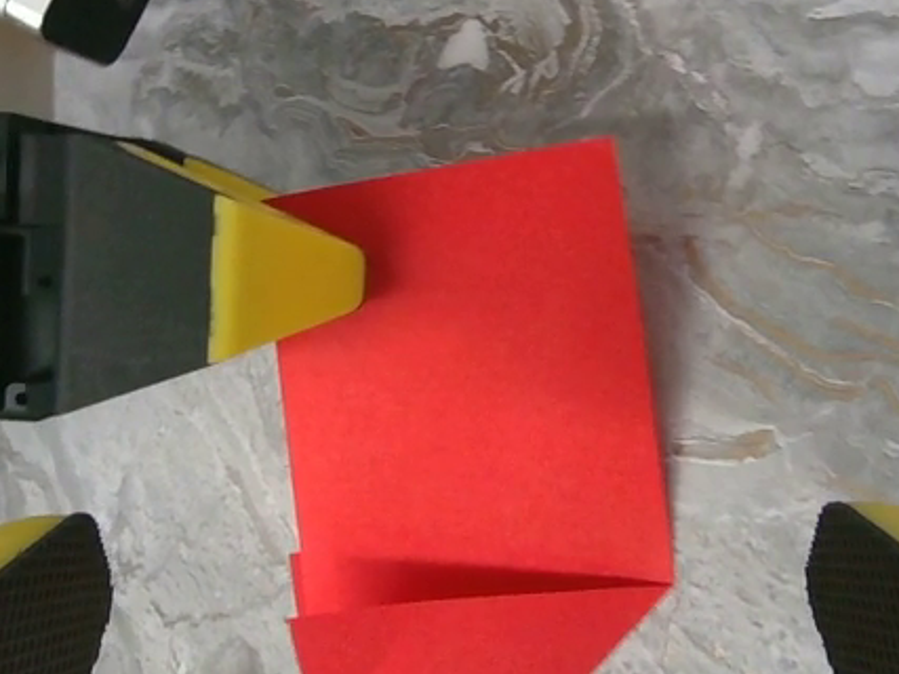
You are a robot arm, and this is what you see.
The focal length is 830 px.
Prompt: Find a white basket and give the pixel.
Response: No white basket in this image.

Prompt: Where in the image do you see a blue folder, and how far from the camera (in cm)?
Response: Not in this picture.

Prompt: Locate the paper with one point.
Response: (468, 363)

